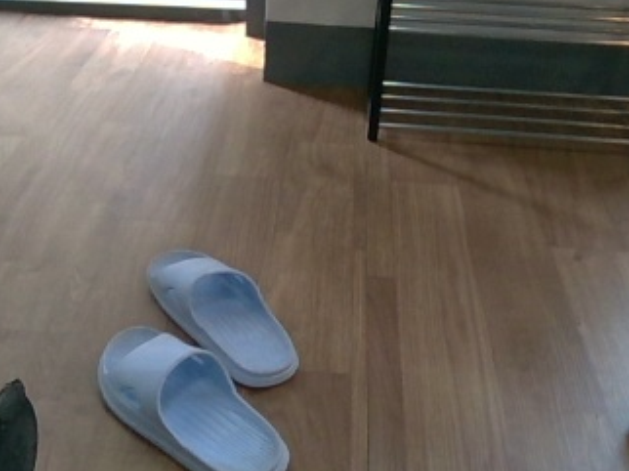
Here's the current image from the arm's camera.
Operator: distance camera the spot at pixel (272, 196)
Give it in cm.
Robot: 114.8 cm
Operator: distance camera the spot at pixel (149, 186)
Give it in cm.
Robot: 115.3 cm
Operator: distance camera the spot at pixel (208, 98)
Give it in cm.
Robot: 142.9 cm
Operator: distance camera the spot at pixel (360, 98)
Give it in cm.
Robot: 146.9 cm
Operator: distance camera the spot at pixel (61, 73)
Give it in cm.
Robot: 150.1 cm
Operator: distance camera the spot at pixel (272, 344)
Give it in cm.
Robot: 84.3 cm
